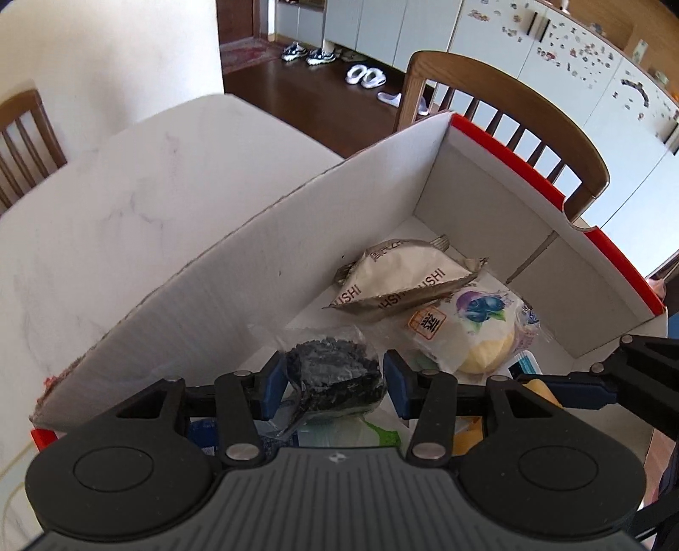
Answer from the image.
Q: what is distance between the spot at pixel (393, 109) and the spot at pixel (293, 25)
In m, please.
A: 1.250
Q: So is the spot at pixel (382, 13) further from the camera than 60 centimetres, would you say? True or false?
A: true
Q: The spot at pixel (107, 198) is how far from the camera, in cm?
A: 24.6
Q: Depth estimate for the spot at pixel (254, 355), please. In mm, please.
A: 182
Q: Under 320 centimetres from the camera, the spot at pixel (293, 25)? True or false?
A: true
